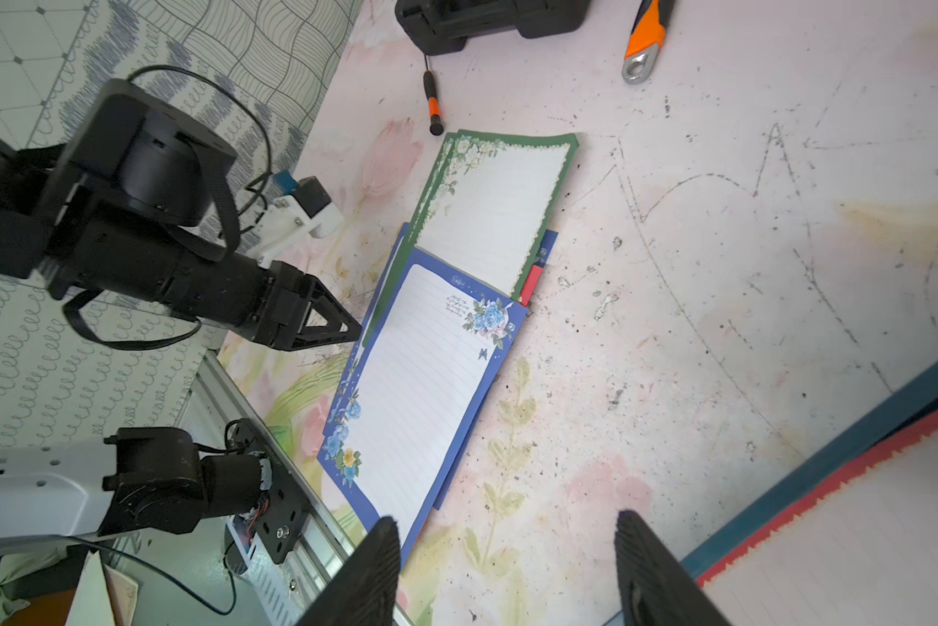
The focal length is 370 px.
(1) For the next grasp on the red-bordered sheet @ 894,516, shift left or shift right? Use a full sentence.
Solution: The lateral correction needed for the red-bordered sheet @ 894,516 is to the right.
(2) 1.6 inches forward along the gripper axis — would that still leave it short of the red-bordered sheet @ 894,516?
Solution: yes
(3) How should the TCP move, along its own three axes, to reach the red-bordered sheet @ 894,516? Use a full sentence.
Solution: In the end effector's own frame, reaching the red-bordered sheet @ 894,516 takes a move of 7.3 inches to the right, 2.6 inches down and 2.3 inches forward.
